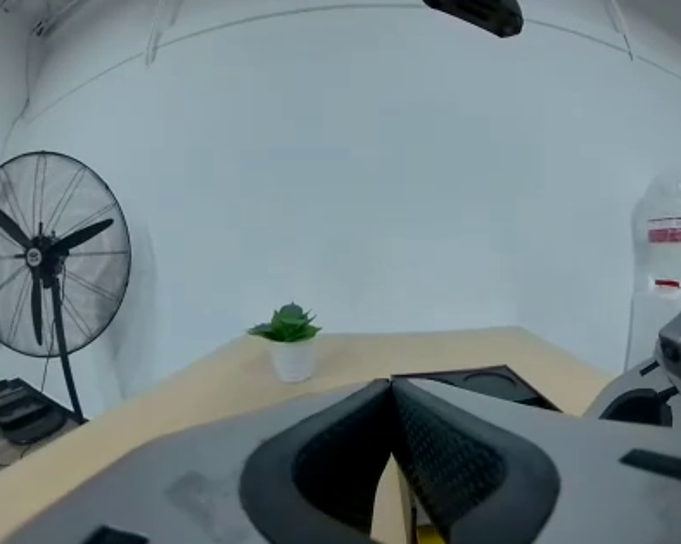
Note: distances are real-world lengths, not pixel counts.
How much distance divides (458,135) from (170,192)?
1152mm

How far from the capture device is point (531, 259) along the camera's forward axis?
787mm

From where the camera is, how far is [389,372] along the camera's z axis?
1.887ft

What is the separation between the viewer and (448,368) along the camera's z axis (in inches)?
21.93

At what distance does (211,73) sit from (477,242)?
4.288 feet

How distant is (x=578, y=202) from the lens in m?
0.738

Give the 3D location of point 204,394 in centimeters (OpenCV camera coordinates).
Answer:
(-27.6, 24.6, 48.7)

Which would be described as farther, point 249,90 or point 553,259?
point 249,90

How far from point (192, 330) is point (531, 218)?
53.61 inches

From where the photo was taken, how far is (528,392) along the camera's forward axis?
290 millimetres

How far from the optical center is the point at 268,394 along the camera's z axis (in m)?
0.496

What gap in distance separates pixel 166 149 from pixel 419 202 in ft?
3.499

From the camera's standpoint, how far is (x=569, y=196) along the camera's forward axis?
743 mm

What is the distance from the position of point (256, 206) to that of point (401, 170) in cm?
53.4

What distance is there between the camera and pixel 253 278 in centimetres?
94.3

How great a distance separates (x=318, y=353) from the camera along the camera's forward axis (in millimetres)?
728

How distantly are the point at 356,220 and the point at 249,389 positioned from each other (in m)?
0.602

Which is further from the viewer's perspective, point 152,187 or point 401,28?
point 152,187

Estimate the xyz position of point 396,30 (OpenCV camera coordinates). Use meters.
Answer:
(0.194, -0.994, 0.802)

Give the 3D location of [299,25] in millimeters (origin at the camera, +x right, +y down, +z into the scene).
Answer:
(-218, -1053, 860)

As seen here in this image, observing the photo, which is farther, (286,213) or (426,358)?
(286,213)
